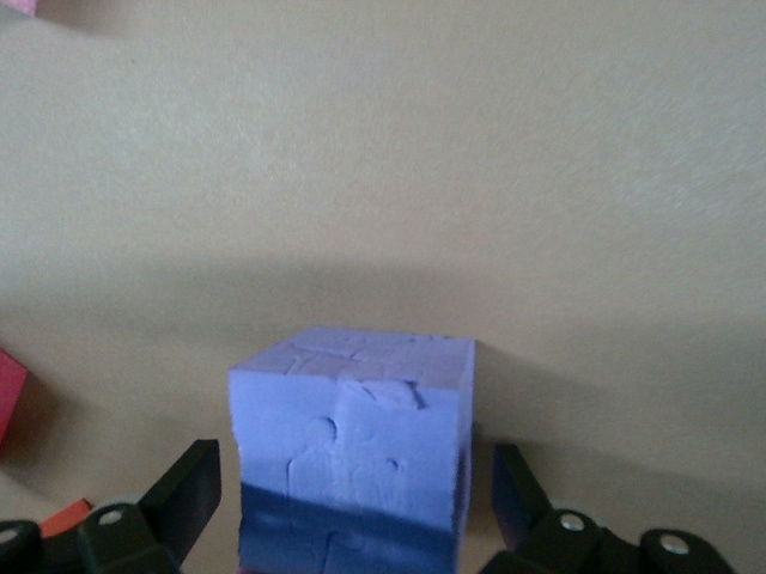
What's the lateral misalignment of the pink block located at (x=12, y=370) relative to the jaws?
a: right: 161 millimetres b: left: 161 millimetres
b: left: 161 millimetres
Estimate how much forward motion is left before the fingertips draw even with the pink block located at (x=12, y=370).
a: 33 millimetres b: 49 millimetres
b: 49 millimetres
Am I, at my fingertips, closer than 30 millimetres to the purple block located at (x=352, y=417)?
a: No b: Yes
a: No
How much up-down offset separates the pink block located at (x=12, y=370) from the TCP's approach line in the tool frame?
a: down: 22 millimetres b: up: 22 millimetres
b: up: 22 millimetres
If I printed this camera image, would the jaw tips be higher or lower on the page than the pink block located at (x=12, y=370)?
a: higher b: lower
b: lower
